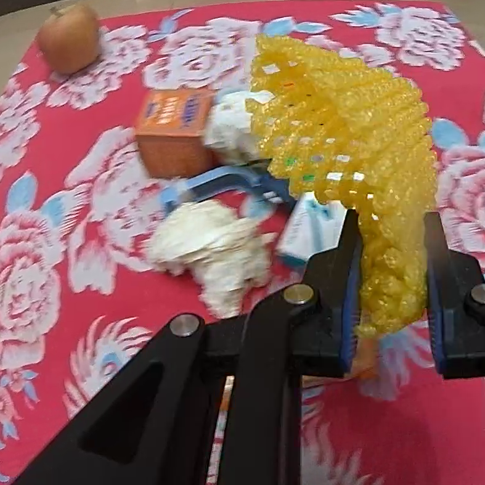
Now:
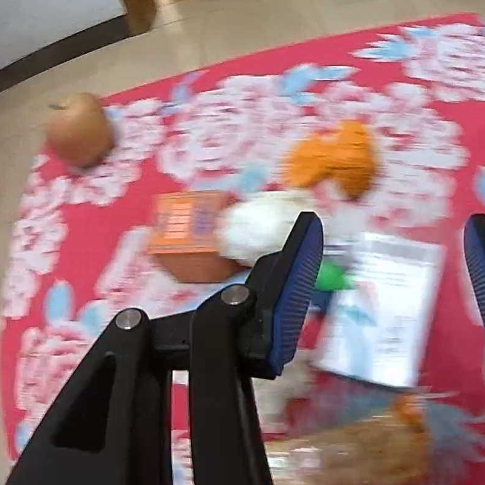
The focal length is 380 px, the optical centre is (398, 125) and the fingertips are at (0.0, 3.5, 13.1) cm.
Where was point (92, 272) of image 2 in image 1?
[61, 166]
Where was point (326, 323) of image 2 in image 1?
[292, 212]
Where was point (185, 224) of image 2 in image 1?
[171, 112]
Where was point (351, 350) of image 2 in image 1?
[313, 237]
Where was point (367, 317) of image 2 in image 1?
[326, 213]
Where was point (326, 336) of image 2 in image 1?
[291, 223]
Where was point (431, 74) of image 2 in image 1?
[395, 42]
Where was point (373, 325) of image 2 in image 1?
[330, 218]
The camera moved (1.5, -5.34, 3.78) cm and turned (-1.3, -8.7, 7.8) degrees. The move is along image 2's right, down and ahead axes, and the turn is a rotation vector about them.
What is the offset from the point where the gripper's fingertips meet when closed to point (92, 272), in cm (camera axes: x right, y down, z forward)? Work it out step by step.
Same point in image 1: (61, 166)
Lens distortion: too large to triangulate
Estimated depth ≈ 19.9 cm
Right of the camera ≈ -23.0 cm
Down from the camera ≈ 11.0 cm
From the fingertips = (right, down, depth) - fingertips = (-23.0, 11.0, 19.9) - (0.0, 3.5, 13.1) = (-23.0, 7.5, 6.8) cm
Between the fingers? no
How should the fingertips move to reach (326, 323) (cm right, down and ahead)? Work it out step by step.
Same point in image 1: (292, 212)
Lens distortion: too large to triangulate
Estimated depth ≈ 18.0 cm
Right of the camera ≈ -3.8 cm
Down from the camera ≈ 10.5 cm
From the fingertips = (right, down, depth) - fingertips = (-3.8, 10.5, 18.0) - (0.0, 3.5, 13.1) = (-3.8, 7.0, 4.9) cm
Between the fingers? no
